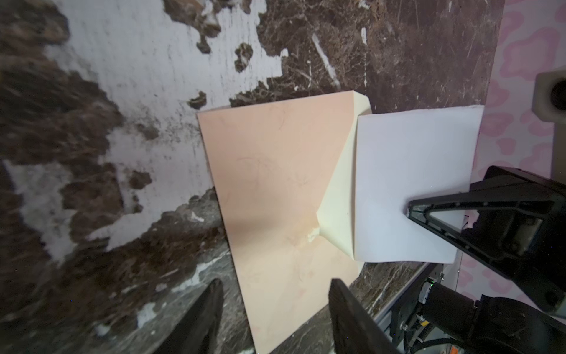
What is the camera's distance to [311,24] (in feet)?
0.41

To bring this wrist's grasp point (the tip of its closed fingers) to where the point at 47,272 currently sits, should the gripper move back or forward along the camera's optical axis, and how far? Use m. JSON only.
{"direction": "back", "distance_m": 0.020}

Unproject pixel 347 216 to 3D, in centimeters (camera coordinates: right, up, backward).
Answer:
(6.5, -3.4, -17.9)

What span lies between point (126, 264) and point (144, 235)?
0.01m

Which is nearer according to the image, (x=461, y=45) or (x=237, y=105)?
(x=237, y=105)

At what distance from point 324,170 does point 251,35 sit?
9.5 cm

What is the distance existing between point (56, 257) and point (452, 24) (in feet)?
1.36

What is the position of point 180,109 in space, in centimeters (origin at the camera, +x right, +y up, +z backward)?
(-4.4, 2.9, -9.1)

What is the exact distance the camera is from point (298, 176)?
5.44 inches

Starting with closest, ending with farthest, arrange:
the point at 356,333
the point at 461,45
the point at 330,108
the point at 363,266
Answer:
1. the point at 356,333
2. the point at 330,108
3. the point at 363,266
4. the point at 461,45

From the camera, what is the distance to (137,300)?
93 millimetres

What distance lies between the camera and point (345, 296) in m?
0.08

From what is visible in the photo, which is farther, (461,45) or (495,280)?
(495,280)

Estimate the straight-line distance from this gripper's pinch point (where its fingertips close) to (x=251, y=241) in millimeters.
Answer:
36

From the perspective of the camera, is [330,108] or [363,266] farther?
[363,266]

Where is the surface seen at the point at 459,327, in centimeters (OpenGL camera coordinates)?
(26.6, -20.3, -28.6)

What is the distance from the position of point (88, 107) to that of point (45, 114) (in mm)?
12

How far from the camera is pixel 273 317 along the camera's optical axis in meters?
0.15

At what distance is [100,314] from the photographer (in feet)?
0.28

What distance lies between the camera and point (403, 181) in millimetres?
165

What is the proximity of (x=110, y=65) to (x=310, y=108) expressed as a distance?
105 millimetres

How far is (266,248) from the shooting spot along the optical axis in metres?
0.13

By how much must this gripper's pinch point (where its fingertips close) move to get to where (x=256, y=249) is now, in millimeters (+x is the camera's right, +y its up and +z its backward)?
(-11, 7, -34)

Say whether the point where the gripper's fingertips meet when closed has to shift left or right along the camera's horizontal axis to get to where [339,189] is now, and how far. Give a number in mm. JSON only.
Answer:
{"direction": "right", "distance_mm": 55}

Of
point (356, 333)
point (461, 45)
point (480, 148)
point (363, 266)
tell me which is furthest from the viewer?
point (480, 148)

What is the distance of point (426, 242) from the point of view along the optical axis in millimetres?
177

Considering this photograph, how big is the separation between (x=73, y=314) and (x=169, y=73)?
10.1cm
